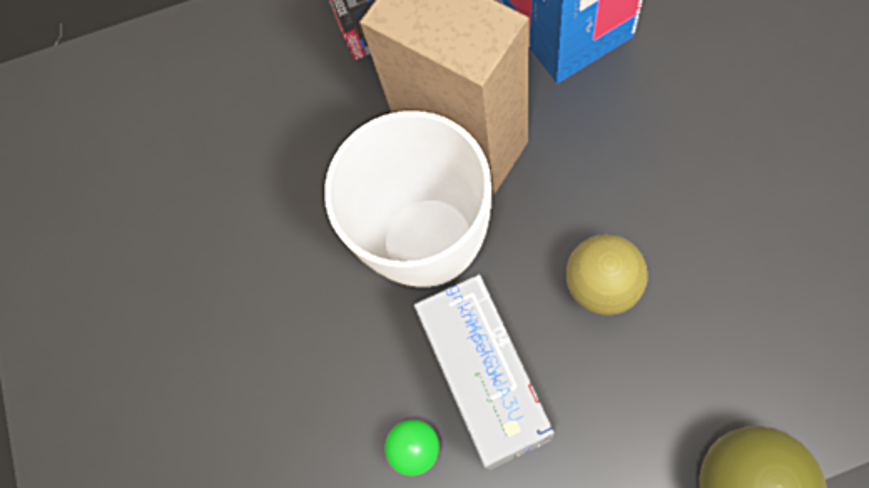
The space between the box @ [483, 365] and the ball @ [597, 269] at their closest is 4 centimeters.
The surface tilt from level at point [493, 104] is 90 deg.
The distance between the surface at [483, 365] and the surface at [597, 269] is 8 centimeters.
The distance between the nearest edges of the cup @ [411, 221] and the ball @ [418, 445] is 7 centimeters.
